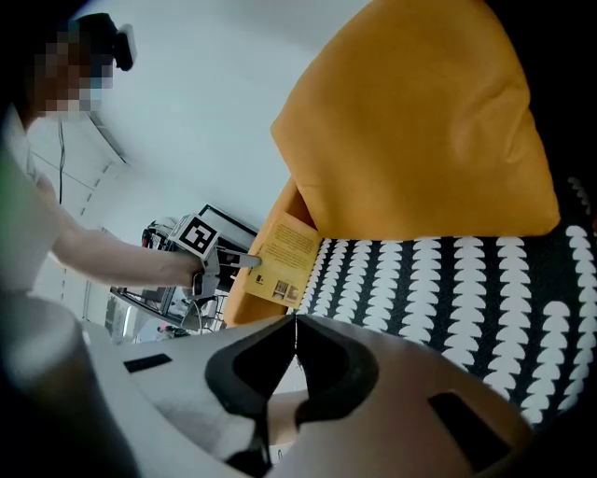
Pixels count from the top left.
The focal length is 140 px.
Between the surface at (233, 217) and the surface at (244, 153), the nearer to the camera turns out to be the surface at (244, 153).
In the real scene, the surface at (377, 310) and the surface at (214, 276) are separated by twelve inches, point to point.
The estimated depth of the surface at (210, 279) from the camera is nine inches.
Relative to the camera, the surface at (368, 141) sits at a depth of six inches.
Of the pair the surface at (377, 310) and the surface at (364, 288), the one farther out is the surface at (364, 288).
